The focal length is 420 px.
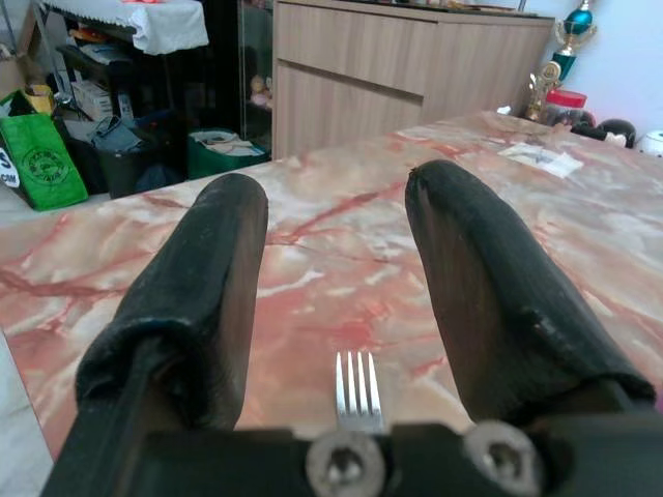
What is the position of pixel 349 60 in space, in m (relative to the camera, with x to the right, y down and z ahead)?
(0.048, -0.470, 1.064)

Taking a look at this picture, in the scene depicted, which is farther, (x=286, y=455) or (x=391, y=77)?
(x=391, y=77)

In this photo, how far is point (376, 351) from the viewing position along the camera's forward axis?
26.4 cm

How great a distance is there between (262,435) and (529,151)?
2.311ft

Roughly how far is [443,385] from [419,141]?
476mm

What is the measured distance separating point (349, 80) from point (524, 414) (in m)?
1.110

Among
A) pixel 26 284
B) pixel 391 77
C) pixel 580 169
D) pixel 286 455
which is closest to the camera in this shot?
pixel 286 455

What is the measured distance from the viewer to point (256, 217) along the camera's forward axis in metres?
0.090

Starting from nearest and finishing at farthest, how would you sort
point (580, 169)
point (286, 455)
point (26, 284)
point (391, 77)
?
point (286, 455), point (26, 284), point (580, 169), point (391, 77)

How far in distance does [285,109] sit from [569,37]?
2.762 ft

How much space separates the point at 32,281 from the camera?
28.9 cm

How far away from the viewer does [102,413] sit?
65mm

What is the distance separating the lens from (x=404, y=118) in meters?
1.003

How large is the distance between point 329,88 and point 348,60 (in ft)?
0.331

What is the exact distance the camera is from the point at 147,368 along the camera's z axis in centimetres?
6.8

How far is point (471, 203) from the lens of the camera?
0.077 m

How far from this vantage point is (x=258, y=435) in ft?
0.197

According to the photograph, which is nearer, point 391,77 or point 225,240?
point 225,240

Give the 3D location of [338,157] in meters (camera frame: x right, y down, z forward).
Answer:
(0.010, -0.114, 0.550)

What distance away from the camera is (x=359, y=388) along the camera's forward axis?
23.6 cm

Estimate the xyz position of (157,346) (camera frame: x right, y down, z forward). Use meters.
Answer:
(-0.029, 0.017, 0.070)

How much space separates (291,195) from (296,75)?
0.902 m

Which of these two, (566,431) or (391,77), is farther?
(391,77)
